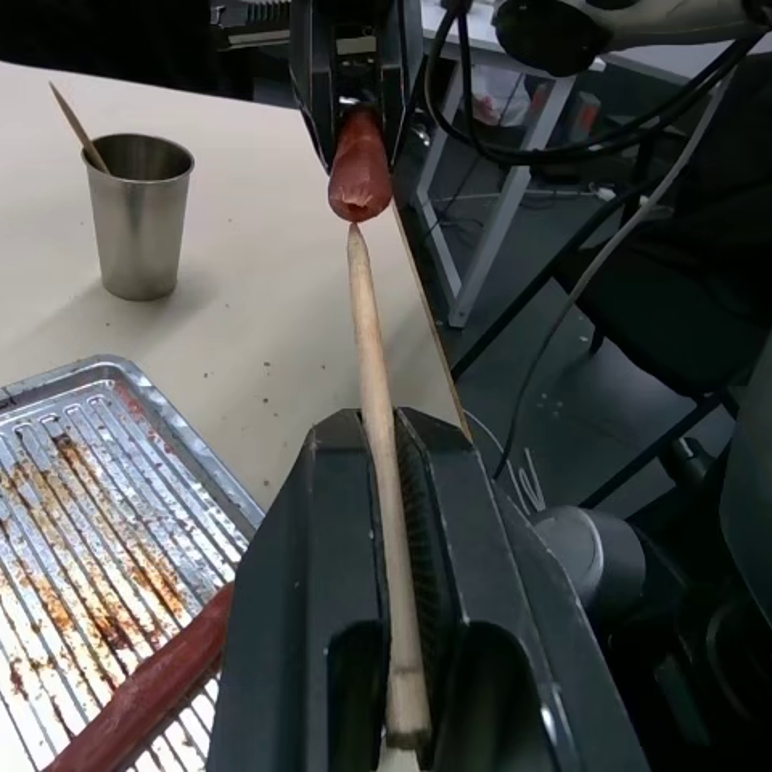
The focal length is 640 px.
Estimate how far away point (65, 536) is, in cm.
26.1
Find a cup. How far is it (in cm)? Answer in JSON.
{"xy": [137, 214], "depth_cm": 36.3}
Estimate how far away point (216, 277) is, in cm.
42.8
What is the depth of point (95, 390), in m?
0.326
